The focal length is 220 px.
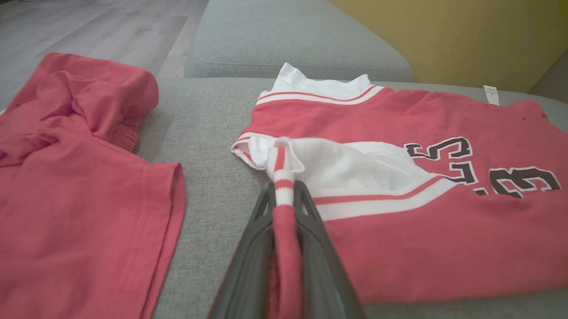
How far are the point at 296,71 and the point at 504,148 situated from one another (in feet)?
0.854

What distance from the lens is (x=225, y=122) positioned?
218 millimetres

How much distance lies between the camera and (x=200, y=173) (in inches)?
6.63

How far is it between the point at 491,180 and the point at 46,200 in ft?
1.078

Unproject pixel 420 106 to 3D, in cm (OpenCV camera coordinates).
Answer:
(15.2, -7.0, 23.9)

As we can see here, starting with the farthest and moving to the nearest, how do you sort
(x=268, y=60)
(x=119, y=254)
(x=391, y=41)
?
1. (x=391, y=41)
2. (x=268, y=60)
3. (x=119, y=254)

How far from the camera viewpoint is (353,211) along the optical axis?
0.424 feet

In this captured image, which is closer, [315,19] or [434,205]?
[434,205]

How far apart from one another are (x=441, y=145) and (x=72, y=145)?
0.965 ft

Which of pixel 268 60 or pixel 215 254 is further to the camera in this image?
pixel 268 60

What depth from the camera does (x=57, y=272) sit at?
0.343ft

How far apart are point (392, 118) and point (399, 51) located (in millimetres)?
548

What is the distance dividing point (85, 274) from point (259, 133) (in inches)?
5.72

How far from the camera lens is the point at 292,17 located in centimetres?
57.8

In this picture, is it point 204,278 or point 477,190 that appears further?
point 477,190

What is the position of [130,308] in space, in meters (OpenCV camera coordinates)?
(-0.077, 0.070, 0.105)

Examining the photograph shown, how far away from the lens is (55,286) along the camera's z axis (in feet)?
0.332

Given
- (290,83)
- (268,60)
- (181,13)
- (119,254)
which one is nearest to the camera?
(119,254)

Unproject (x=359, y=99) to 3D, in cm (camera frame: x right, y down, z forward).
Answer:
(8.8, -8.1, 25.2)

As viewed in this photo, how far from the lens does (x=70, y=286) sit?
0.103m

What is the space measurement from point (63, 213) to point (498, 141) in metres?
0.373

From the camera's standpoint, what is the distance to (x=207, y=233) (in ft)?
0.450

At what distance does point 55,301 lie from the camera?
98 millimetres
